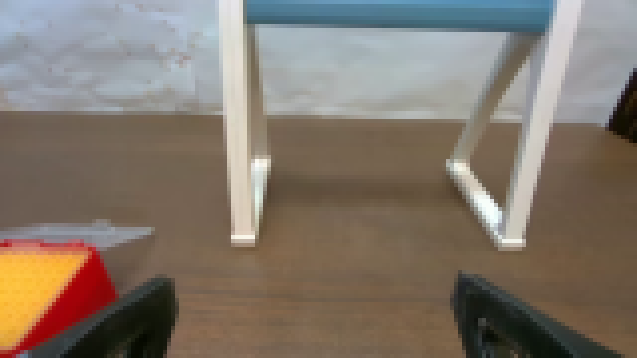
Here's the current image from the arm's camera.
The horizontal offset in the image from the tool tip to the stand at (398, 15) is 7 cm right.
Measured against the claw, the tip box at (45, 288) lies left.
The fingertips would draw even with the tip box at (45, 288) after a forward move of 9 cm.
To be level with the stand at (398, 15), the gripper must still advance 24 cm.
